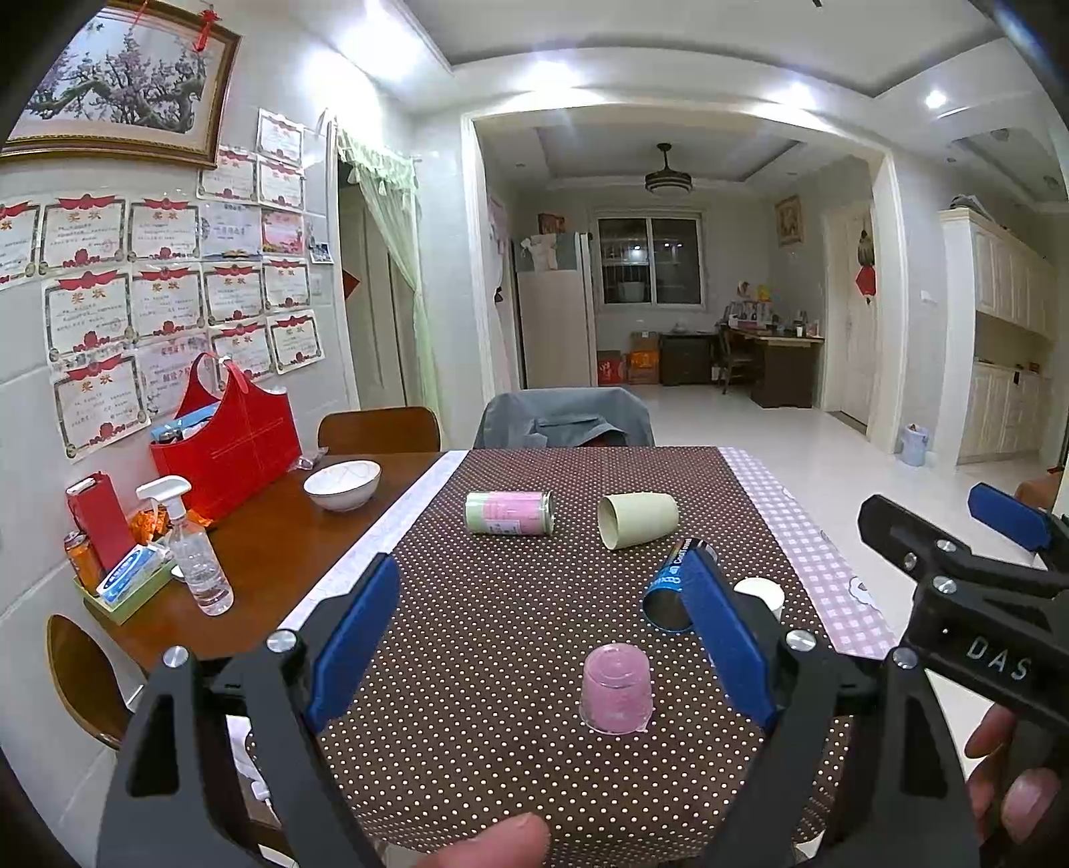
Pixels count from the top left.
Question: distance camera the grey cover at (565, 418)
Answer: 120 cm

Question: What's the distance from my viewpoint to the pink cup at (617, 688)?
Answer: 28 cm

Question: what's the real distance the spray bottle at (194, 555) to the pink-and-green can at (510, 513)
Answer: 48 cm

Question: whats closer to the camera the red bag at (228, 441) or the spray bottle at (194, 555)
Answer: the spray bottle

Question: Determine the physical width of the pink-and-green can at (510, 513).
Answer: 7 cm

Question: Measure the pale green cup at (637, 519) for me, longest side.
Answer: 12 cm

